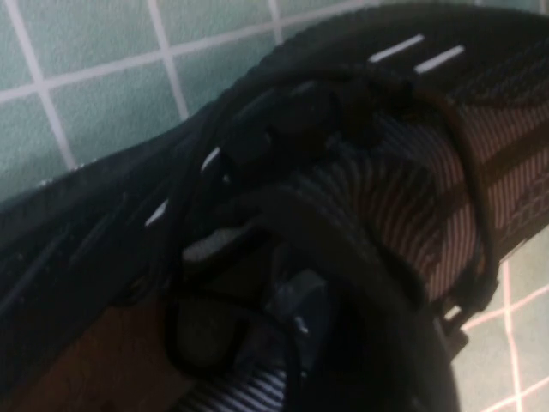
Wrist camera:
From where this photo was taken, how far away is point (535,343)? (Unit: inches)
10.4 inches

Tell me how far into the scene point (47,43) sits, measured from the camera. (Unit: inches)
6.7 inches

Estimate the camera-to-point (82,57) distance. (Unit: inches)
6.9 inches

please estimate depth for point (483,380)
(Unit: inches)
10.1 inches

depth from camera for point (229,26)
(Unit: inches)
7.5 inches

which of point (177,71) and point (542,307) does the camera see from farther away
Point (542,307)

